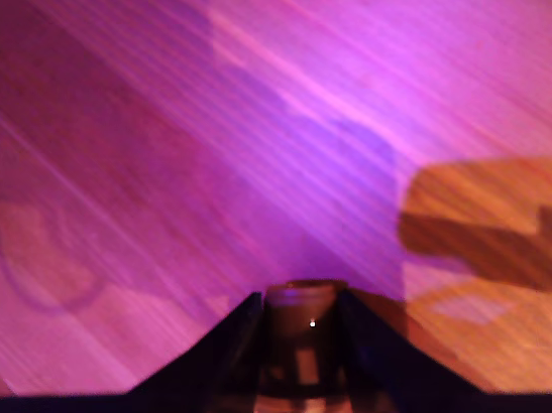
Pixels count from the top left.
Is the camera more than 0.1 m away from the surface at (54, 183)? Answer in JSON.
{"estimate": true}
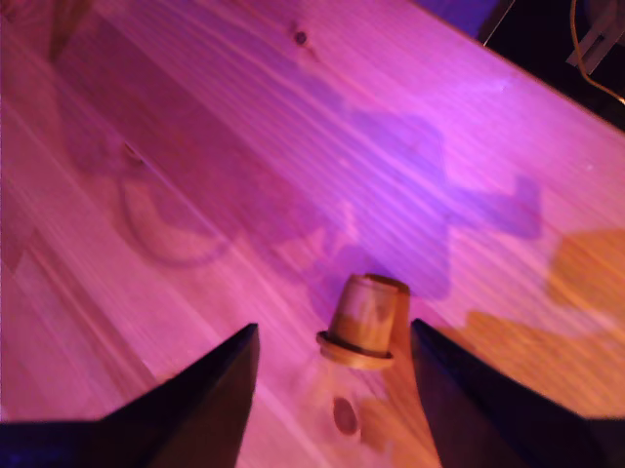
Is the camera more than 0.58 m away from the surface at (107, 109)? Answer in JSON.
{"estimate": false}
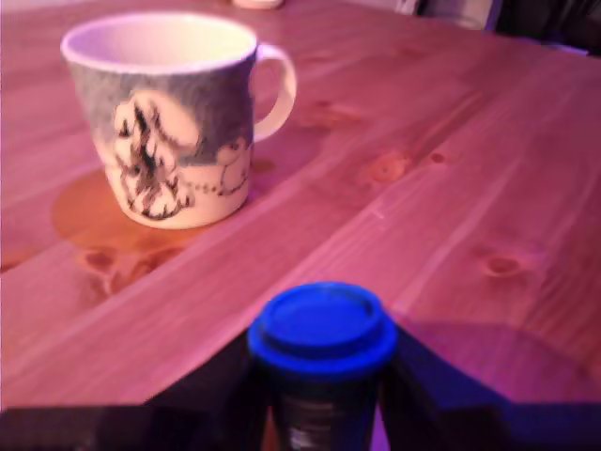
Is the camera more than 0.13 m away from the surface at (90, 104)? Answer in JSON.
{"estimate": true}
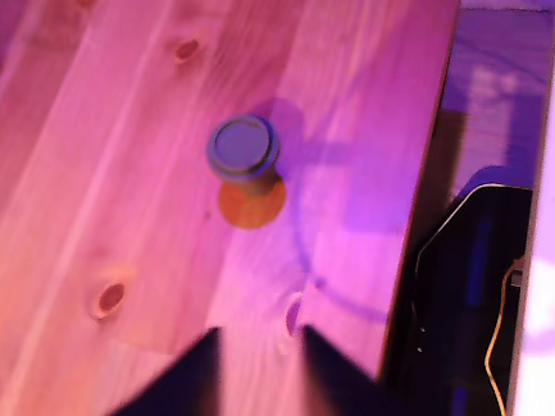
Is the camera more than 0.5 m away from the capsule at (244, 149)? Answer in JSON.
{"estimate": false}
